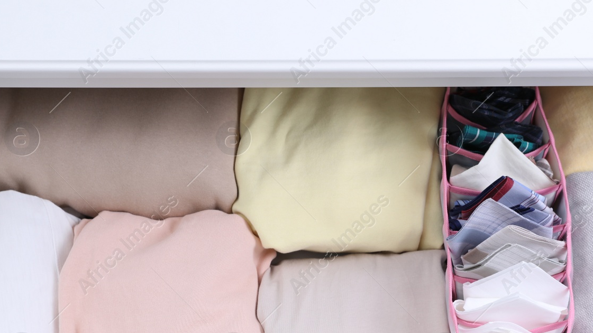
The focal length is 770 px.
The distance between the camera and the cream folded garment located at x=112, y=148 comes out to 78.3 cm.
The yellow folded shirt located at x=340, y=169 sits 78.0 cm from the camera.
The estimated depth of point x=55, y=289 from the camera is 77.4 cm.
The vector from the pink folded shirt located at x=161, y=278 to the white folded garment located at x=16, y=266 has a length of 13.7 cm.
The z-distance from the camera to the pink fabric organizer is 76.3 cm.
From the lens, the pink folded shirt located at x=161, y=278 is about 76.2 cm away.
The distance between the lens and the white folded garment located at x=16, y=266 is 74.5 cm.
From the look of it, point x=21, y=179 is 78.5 cm from the camera.
